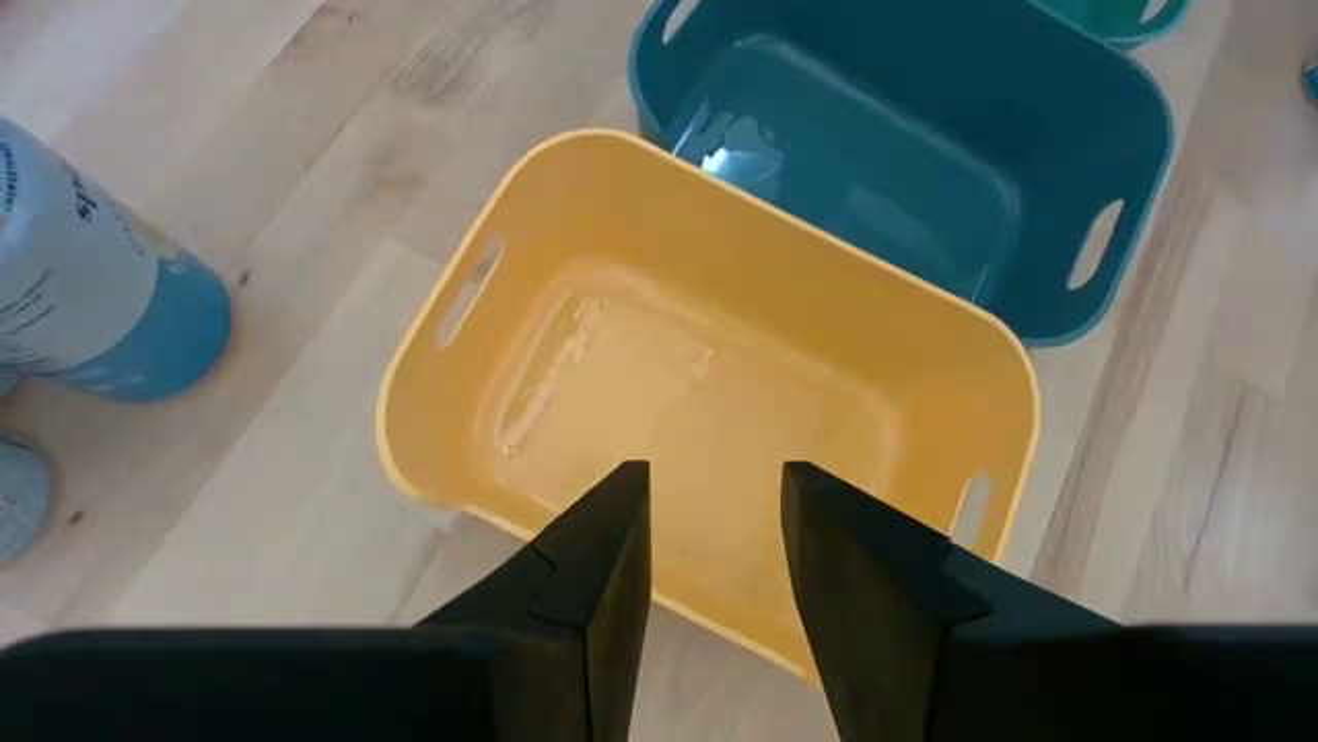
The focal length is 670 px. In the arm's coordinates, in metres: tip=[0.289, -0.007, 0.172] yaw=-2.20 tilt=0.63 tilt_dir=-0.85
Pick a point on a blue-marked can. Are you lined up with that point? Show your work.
Blue-marked can: at (112, 299)
Where the gripper would land if lowered straight down: (624, 533)
Error right in the image ~ -0.170 m
Error up in the image ~ 0.068 m
Image right, in the arm's axes = (cos(yaw), sin(yaw)) = (cos(-2.20), sin(-2.20)) = (-0.589, -0.808)
Image up, in the arm's axes = (-sin(yaw), cos(yaw)) = (0.808, -0.589)
Move = error right * image right + error up * image up = -0.170 * (-0.589, -0.808) + 0.068 * (0.808, -0.589) = (0.155, 0.097) m
Goal = tip + move = (0.289, -0.007) + (0.155, 0.097) = (0.444, 0.090) m
Length of the move = sqrt(0.155**2 + 0.097**2) = 0.183 m
Lined up (within 0.02 m)? 0.183 >= 0.02, so no
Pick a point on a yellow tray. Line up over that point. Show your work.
Yellow tray: at (655, 326)
Where the gripper would land if lowered straight down: (624, 533)
Error right in the image ~ 0.013 m
Error up in the image ~ 0.092 m
Image right, in the arm's axes = (cos(yaw), sin(yaw)) = (cos(-2.20), sin(-2.20)) = (-0.589, -0.808)
Image up, in the arm's axes = (-sin(yaw), cos(yaw)) = (0.808, -0.589)
Move = error right * image right + error up * image up = 0.013 * (-0.589, -0.808) + 0.092 * (0.808, -0.589) = (0.067, -0.065) m
Goal = tip + move = (0.289, -0.007) + (0.067, -0.065) = (0.356, -0.072) m
Length of the move = sqrt(0.067**2 + (-0.065)**2) = 0.093 m
Already lined up (within 0.02 m)? 0.093 >= 0.02, so no
